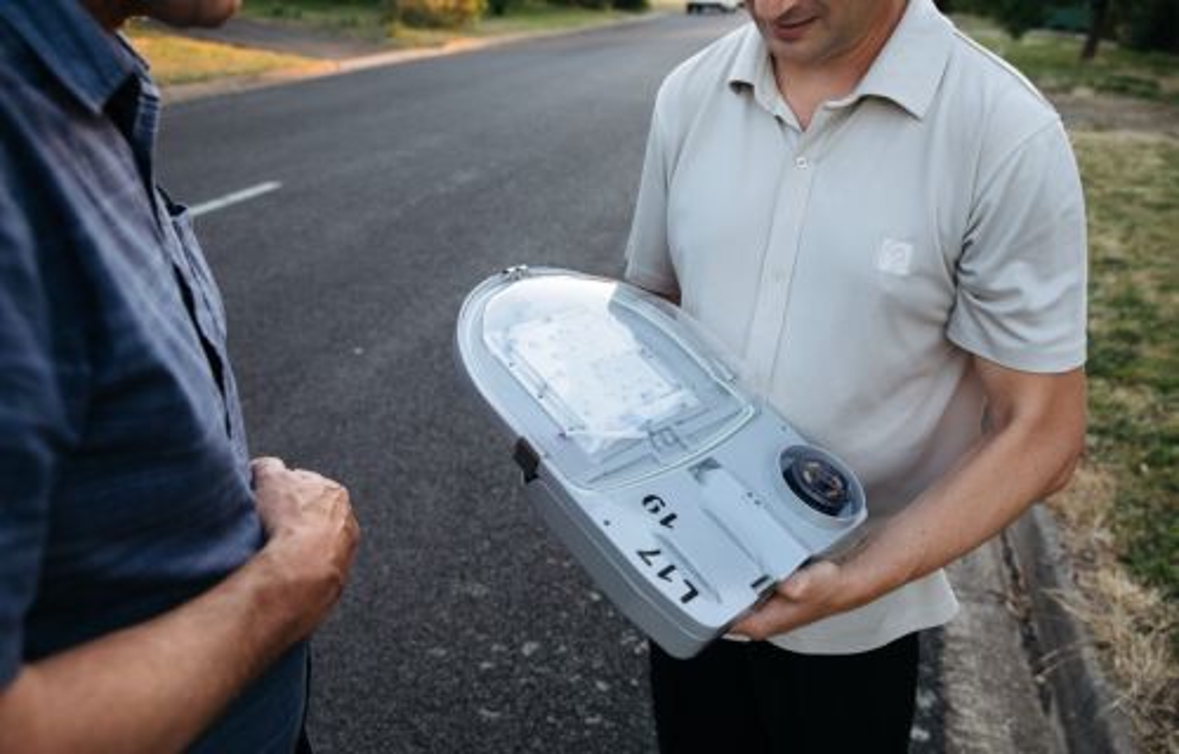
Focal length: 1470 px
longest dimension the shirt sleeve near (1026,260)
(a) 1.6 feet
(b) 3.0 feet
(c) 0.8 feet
c
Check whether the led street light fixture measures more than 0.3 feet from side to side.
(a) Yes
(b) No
a
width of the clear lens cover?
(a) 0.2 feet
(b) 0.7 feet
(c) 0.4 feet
b
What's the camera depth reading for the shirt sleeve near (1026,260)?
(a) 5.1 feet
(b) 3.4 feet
a
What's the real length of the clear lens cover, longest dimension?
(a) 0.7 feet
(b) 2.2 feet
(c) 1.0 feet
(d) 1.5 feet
c
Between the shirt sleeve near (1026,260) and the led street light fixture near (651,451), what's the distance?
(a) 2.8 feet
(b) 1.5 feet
b
